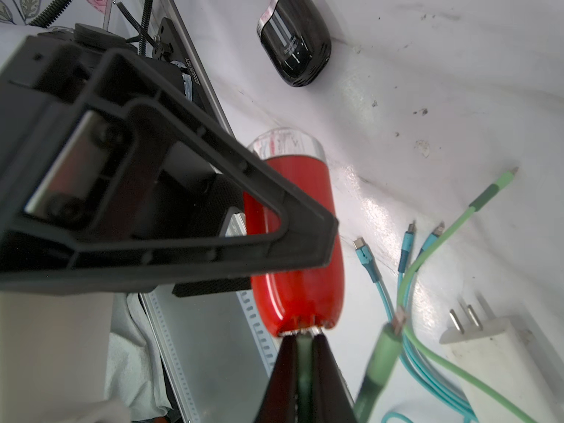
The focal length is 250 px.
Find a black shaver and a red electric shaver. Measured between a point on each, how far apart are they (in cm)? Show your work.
Black shaver: pixel (294, 50), depth ≈ 20.6 cm
Red electric shaver: pixel (296, 276), depth ≈ 7.4 cm
Offset in the image plane ≈ 14.3 cm
Depth offset = 20.6 − 7.4 = 13.2 cm
Straight-line distance = √(offset in the image plane² + depth offset²) = √(14.3² + 13.2²) = 19.5 cm
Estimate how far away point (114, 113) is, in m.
0.061
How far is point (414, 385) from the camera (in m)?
0.223
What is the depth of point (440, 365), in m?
0.205
